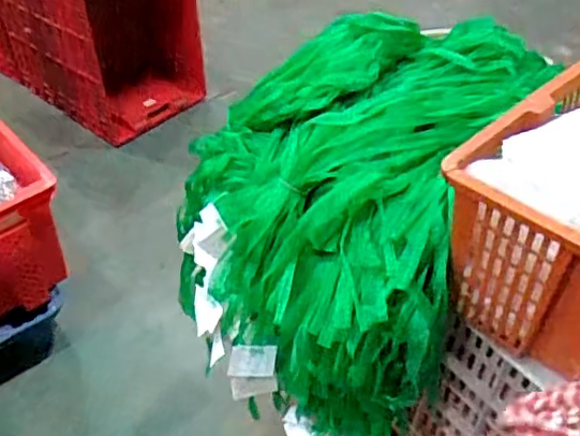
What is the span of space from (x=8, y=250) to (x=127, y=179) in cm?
61.7

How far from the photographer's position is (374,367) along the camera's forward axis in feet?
2.300

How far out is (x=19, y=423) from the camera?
1.270 metres

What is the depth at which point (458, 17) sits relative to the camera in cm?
235.3

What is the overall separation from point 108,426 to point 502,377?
2.804 ft

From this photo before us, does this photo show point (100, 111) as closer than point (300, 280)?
No

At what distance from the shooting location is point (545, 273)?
58.7cm

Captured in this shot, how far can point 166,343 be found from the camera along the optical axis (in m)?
1.380

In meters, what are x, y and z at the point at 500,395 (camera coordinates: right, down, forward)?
(0.240, 0.204, 0.753)

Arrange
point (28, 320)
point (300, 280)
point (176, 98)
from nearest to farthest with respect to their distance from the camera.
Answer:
point (300, 280) → point (28, 320) → point (176, 98)

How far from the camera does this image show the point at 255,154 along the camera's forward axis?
2.610 ft

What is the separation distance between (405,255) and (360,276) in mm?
52

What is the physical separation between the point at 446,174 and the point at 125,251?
1.106 metres

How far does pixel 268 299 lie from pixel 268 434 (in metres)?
0.620

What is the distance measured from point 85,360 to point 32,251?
28.3 cm

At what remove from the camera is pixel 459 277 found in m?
0.682

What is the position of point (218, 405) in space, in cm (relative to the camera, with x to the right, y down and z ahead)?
(-14.9, 38.7, 129.2)

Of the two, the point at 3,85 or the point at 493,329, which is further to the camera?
the point at 3,85

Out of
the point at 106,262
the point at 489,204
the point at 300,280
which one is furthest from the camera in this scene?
the point at 106,262

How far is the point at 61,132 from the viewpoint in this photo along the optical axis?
5.612 ft

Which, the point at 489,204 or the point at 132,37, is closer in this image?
the point at 489,204

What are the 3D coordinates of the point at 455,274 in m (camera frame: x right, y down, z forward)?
(0.173, 0.059, 0.686)

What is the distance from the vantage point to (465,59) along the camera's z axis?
2.600 feet
